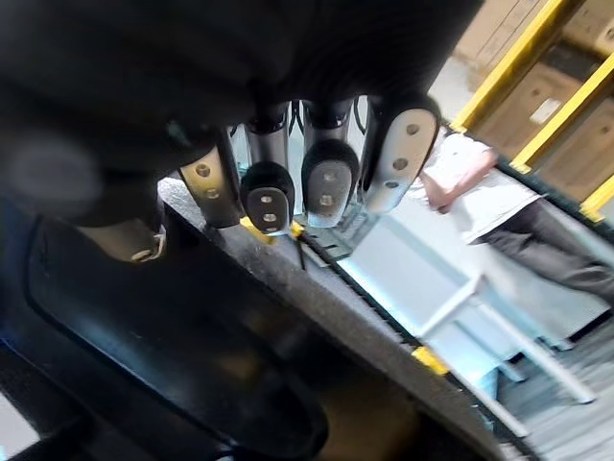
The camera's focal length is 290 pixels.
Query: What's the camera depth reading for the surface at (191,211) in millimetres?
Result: 119 mm
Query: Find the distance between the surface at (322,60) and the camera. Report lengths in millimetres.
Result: 60 mm
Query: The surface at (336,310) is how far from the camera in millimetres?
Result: 148 mm
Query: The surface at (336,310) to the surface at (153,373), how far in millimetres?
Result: 172 mm
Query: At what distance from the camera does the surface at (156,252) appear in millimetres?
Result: 92 mm
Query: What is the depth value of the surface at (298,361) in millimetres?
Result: 182 mm
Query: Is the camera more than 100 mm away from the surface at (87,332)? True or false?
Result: true
